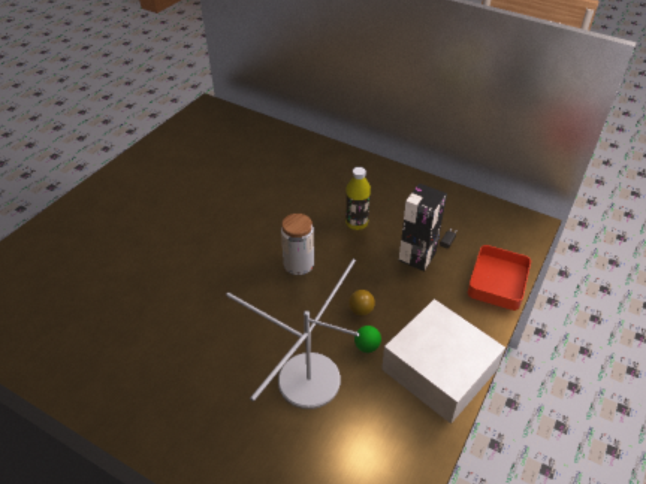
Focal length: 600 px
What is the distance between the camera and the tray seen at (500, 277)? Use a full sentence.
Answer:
The z-distance from the camera to the tray seen at (500, 277) is 1.42 meters.
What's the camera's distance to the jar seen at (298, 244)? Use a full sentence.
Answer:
The camera is separated from the jar seen at (298, 244) by 1.35 meters.
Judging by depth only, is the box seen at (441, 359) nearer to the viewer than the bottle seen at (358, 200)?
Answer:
yes
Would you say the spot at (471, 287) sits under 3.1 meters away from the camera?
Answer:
yes
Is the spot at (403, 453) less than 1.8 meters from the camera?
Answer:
yes
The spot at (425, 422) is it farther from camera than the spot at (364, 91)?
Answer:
no
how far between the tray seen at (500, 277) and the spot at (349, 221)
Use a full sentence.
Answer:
The actual distance between the tray seen at (500, 277) and the spot at (349, 221) is close to 0.40 meters.
